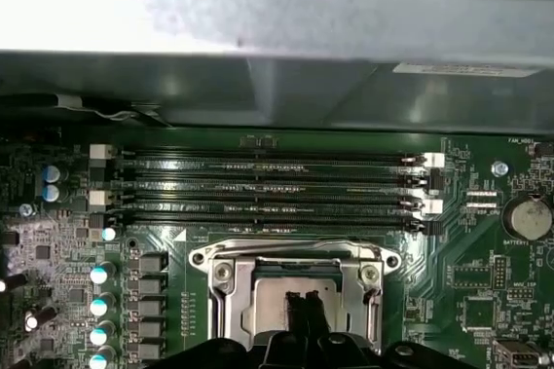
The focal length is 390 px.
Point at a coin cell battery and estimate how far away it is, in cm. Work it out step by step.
Location: (528, 217)
Endpoints: (511, 201), (545, 235)
Span in pixels = sqrt((545 - 511)^2 + (235 - 201)^2) = 48 px
Physical span: about 2.3 cm
Distance from the camera = focal length * physical span / span in pixels = 390 * 2.3 / 48 = 18.7 cm
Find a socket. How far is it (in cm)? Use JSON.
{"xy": [295, 275], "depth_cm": 18.5}
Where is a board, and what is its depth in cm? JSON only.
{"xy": [461, 271], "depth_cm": 19.3}
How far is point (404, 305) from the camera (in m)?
0.193
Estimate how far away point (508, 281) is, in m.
0.194
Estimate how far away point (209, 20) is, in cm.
3.7
